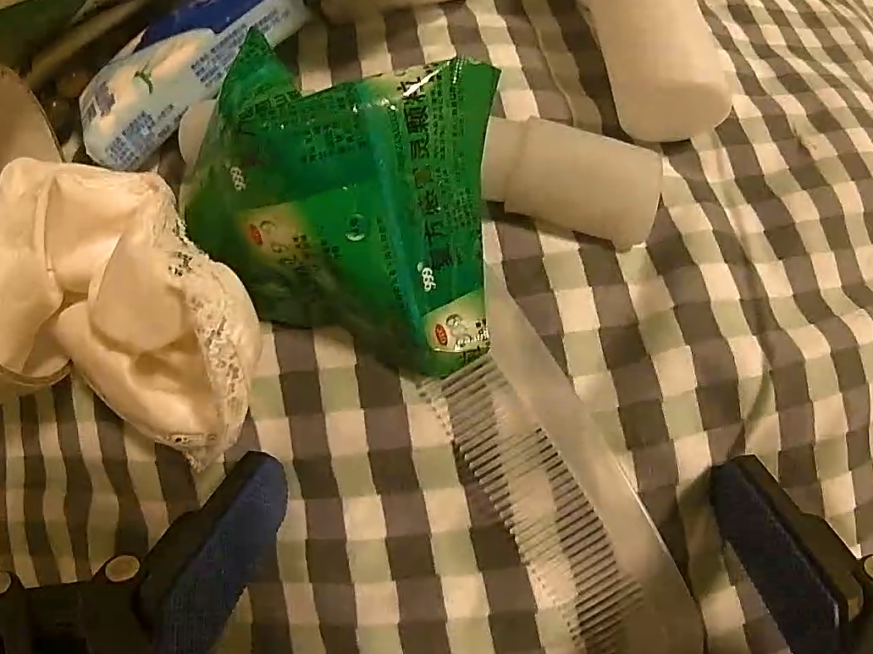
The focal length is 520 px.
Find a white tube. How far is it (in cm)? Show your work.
Position in the image: (584, 182)
Opposite edges: (556, 225), (584, 131)
Size in the image = sqrt((584 - 556)**2 + (225 - 131)**2) = 98 px
Physical size ~ 2.3 cm
Depth = focal length * physical size / size in the image = 520 * 2.3 / 98 = 12.2 cm
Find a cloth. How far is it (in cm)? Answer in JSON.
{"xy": [828, 300], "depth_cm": 11.7}
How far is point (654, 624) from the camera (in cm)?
9.0
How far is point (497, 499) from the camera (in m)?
0.100
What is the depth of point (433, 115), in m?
0.093
